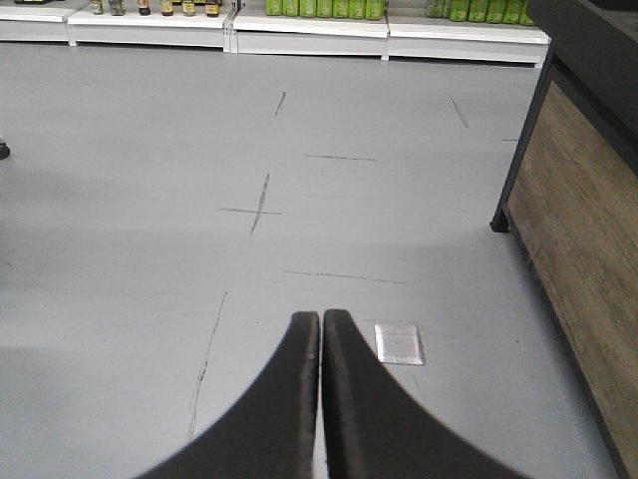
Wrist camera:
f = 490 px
Input: What's the small metal floor plate's width?
Output: 12 centimeters.
Input: Please report the distance between the lens and the small metal floor plate.
Output: 123 centimeters.
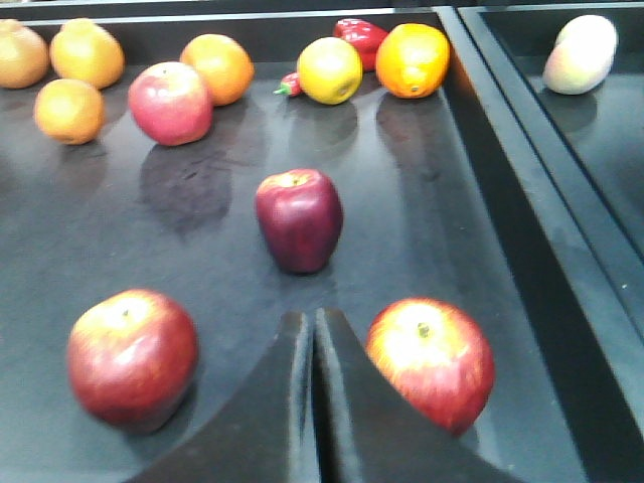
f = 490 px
Input: What's the dark red apple at (299, 220)'s width?
Output: 7 centimeters.
Input: Please report the distance between the lens and the blushed apple at (432, 360).
Output: 28 centimeters.
